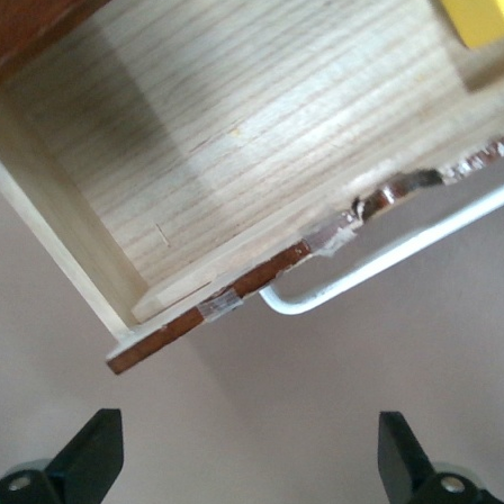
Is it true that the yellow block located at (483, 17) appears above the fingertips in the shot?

Yes.

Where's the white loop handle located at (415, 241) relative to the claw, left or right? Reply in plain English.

In this image, the white loop handle located at (415, 241) sits on the gripper's right.

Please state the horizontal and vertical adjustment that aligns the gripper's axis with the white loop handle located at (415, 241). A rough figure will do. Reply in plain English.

Aligning the claw with the white loop handle located at (415, 241) in gripper coordinates takes 8 cm right and 7 cm up.

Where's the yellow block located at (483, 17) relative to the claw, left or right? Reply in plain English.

In this image, the yellow block located at (483, 17) sits on the gripper's right.

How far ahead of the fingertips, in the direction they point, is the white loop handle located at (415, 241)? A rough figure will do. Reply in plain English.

Only counting the approach direction, the white loop handle located at (415, 241) is forward of the fingertip plane by 8 cm.

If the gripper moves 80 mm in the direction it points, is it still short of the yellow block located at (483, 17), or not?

No

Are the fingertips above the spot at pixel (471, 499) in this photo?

Yes.

